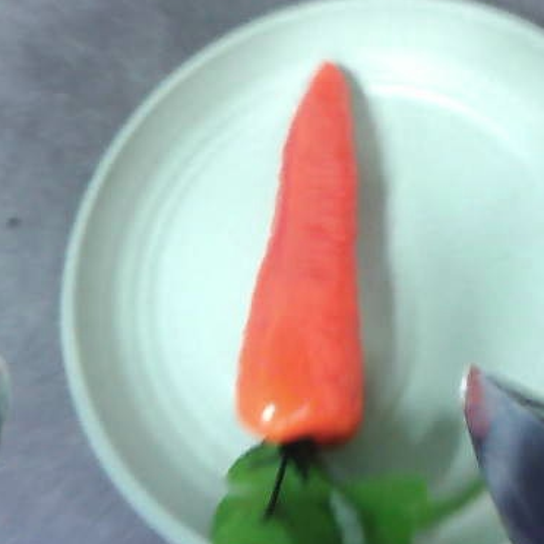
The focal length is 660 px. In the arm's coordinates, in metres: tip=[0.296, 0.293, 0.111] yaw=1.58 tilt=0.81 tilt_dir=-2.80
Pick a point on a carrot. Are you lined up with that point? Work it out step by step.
Carrot: at (297, 392)
Going straight down, the gripper lands at: (330, 437)
Gap right in the picture ≈ -0.002 m
Gap up in the picture ≈ 0.009 m
Picture right, in the arm's axes = (cos(yaw), sin(yaw)) = (cos(1.58), sin(1.58)) = (-0.009, 1.000)
Picture up, in the arm's axes = (-sin(yaw), cos(yaw)) = (-1.000, -0.009)
Move = gap right × picture right + gap up × picture up = -0.002 × (-0.009, 1.000) + 0.009 × (-1.000, -0.009) = (-0.009, -0.002) m
New position = tip + move = (0.296, 0.293) + (-0.009, -0.002) = (0.287, 0.291) m
Distance to move = √((-0.009)² + (-0.002)²) = 0.009 m
Lined up (within 0.02 m)? 0.009 < 0.02, so yes
